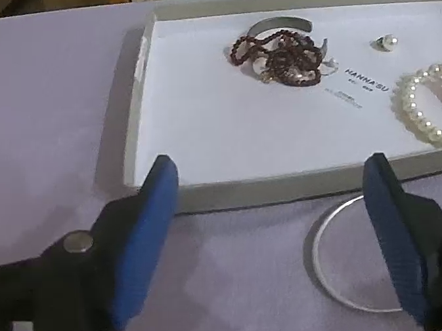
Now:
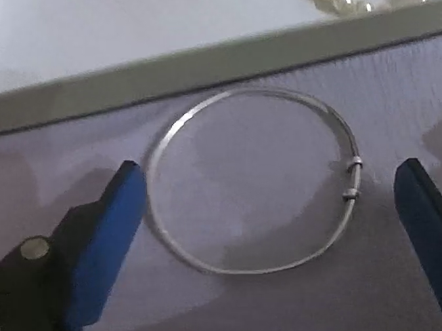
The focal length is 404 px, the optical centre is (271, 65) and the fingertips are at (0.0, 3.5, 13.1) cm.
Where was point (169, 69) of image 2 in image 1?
[326, 178]
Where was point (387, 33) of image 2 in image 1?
out of view
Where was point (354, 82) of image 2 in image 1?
out of view
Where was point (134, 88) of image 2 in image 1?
[300, 190]
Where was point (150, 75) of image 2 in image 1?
[316, 183]
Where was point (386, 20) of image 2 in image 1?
out of view
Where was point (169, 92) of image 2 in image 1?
[320, 194]
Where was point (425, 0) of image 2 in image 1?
out of view
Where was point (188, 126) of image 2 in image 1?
[336, 219]
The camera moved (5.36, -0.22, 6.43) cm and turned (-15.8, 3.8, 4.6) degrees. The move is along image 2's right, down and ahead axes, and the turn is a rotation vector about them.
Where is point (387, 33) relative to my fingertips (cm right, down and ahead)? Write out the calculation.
In image 1: out of view, so can't triangulate
Depth by eye ≈ 15.4 cm
Right of the camera = (x − centre x) × depth ÷ focal length = (387 − 271) × 15.4 ÷ 404 = 4.4 cm
Down from the camera = (y − centre y) × depth ÷ focal length = (33 − 65) × 15.4 ÷ 404 = -1.2 cm
From the fingertips = (right, down, depth) − fingertips = (4.4, -1.2, 15.4) − (0.0, 3.5, 13.1) = (4.4, -4.7, 2.3) cm
Would closing now pinch that exact spot? no
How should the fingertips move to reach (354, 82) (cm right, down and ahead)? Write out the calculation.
In image 1: out of view, so can't triangulate
Depth by eye ≈ 15.5 cm
Right of the camera = (x − centre x) × depth ÷ focal length = (354 − 271) × 15.5 ÷ 404 = 3.2 cm
Down from the camera = (y − centre y) × depth ÷ focal length = (82 − 65) × 15.5 ÷ 404 = 0.7 cm
From the fingertips = (right, down, depth) − fingertips = (3.2, 0.7, 15.5) − (0.0, 3.5, 13.1) = (3.2, -2.8, 2.4) cm
Would closing now pinch that exact spot? no
